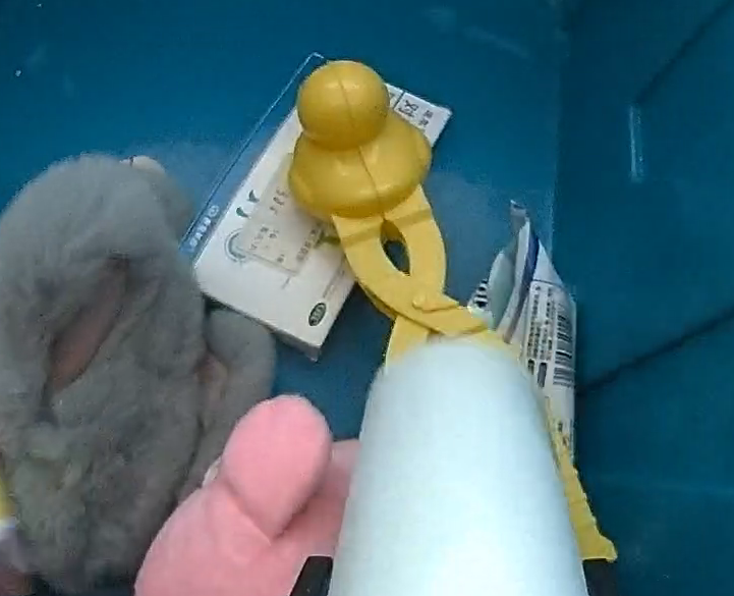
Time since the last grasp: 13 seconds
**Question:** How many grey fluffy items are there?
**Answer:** One

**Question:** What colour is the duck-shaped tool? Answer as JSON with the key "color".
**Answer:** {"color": "yellow"}

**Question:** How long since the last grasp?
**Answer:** 13 seconds

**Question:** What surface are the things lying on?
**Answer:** A blue surface

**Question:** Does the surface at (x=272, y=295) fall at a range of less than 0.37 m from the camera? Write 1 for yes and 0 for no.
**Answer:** 1

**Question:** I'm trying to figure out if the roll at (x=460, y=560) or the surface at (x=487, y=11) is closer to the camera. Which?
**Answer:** the roll at (x=460, y=560)

